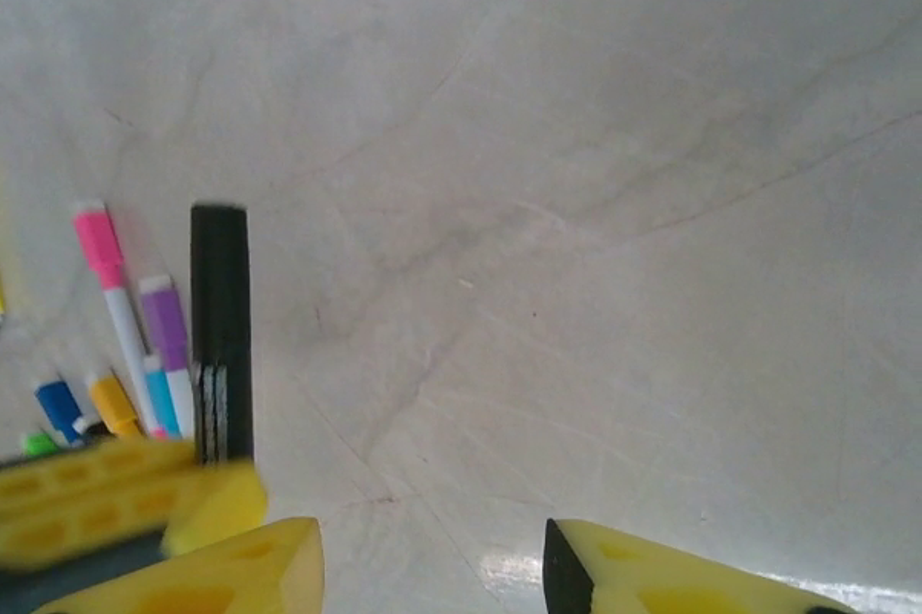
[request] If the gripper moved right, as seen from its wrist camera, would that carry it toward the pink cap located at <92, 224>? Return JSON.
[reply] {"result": "no"}
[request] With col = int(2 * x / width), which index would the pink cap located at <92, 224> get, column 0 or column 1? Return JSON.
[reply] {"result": "column 0"}
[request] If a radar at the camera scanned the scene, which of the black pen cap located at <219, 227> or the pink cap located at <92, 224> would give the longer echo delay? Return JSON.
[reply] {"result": "the pink cap"}
